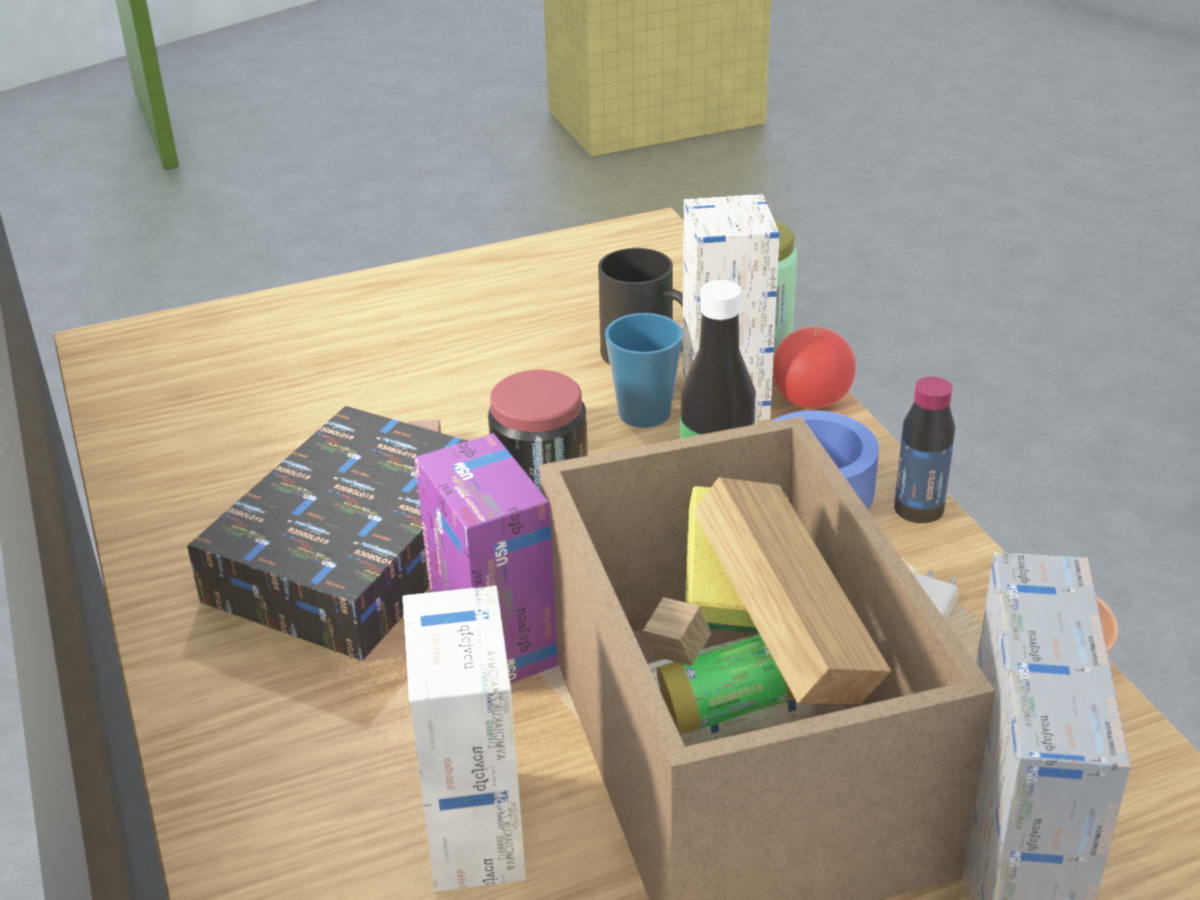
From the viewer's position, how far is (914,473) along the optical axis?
1.28 meters

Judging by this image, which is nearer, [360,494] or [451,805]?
[451,805]

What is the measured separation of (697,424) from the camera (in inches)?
47.85

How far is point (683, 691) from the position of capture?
0.99m

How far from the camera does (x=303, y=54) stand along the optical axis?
405.7 cm

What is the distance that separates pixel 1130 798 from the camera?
1.06 meters

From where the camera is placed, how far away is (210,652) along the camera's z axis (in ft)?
3.92

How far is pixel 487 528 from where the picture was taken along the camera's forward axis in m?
1.07

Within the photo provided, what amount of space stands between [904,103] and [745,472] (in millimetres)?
2778

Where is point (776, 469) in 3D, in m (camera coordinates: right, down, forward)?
(0.131, 0.015, 1.147)

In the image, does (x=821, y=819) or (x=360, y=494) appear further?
(x=360, y=494)

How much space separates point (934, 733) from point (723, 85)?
280.1 cm

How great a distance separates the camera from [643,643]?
118.8 cm

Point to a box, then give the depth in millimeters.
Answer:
(464, 737), 927 millimeters

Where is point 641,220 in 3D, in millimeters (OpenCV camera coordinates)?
(48, -264, 1769)

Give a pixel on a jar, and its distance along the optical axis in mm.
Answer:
(539,419), 1280 mm

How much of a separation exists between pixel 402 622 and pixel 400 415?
0.29 metres

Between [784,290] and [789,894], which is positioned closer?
[789,894]

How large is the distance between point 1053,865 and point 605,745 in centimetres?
31.0
